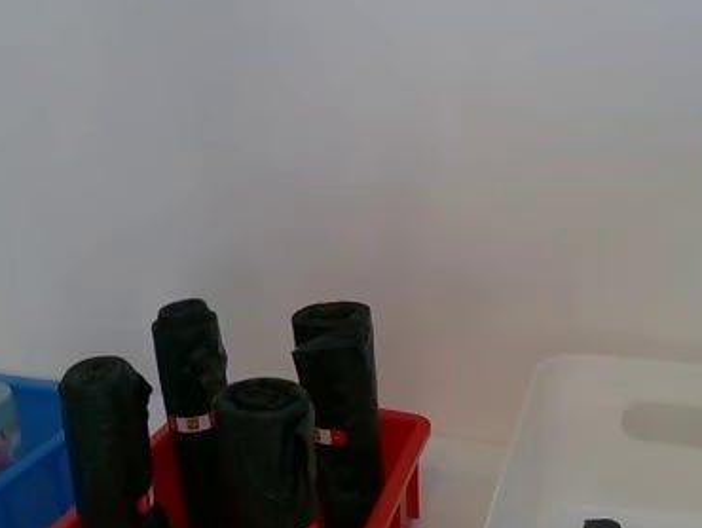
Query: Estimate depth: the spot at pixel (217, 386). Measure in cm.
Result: 46.9
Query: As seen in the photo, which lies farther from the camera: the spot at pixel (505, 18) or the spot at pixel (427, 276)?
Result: spot at pixel (427, 276)
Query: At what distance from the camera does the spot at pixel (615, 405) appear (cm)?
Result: 47.7
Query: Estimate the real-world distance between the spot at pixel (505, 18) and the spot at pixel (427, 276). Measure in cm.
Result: 19.3
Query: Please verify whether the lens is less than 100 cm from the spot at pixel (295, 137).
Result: yes
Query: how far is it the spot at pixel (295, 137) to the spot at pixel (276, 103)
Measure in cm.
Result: 2.8
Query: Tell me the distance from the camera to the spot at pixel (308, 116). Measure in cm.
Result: 57.1
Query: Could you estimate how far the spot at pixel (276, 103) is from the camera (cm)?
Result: 57.8
